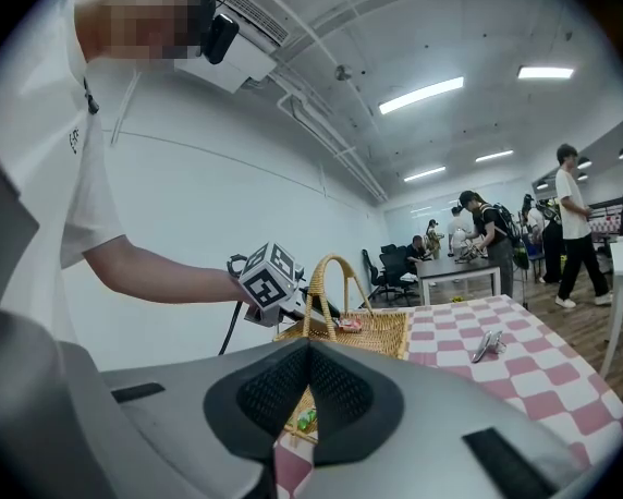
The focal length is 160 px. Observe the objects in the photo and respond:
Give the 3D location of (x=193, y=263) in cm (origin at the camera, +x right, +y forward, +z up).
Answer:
(-77.8, 94.2, -8.7)

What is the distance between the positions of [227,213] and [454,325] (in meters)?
1.527

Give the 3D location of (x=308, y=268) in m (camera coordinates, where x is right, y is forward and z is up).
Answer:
(-0.032, 1.887, -0.221)

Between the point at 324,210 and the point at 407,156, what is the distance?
3.974 metres

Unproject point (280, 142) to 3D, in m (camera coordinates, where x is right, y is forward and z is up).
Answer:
(-0.404, 1.922, 1.411)

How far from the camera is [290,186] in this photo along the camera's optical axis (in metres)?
1.904

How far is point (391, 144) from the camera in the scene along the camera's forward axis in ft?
11.790

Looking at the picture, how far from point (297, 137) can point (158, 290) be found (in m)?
2.764

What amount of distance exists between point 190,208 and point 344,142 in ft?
7.257

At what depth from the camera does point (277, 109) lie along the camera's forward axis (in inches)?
78.43

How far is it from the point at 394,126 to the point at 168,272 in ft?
14.470

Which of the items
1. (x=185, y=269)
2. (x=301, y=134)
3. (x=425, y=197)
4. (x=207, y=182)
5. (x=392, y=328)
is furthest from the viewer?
(x=425, y=197)

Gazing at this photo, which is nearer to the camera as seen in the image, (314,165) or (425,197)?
(314,165)

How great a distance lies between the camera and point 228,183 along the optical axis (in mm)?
1247

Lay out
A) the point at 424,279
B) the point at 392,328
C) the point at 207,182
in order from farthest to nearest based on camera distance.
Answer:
the point at 424,279
the point at 207,182
the point at 392,328

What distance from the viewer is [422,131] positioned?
9.996 feet

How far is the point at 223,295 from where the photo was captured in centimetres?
26.5

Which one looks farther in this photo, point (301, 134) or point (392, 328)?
point (301, 134)

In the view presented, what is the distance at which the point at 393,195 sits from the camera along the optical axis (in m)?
5.075

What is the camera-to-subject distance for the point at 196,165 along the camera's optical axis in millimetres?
1038

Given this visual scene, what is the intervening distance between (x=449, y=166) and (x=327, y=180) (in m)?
4.251

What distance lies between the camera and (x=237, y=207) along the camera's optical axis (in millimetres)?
1290

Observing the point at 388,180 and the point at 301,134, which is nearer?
the point at 301,134
